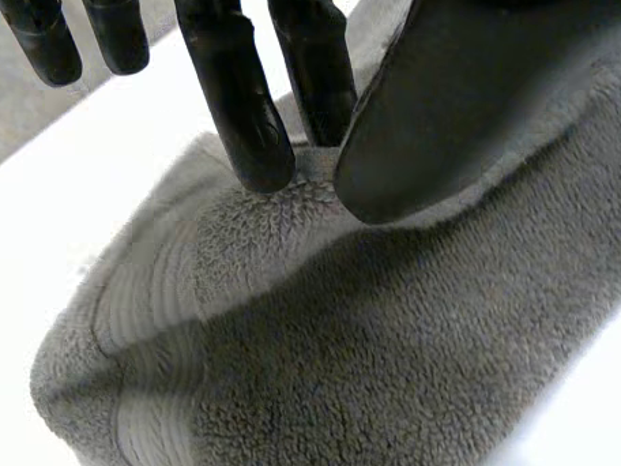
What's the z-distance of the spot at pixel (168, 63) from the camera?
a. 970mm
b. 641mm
b

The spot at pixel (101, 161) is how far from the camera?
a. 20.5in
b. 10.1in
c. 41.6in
a

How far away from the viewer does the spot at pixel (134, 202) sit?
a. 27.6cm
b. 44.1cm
b

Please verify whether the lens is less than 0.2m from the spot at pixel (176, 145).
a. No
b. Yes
a

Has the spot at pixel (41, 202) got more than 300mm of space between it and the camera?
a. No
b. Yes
b

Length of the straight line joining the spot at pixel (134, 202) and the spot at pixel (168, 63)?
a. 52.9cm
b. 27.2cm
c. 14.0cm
b

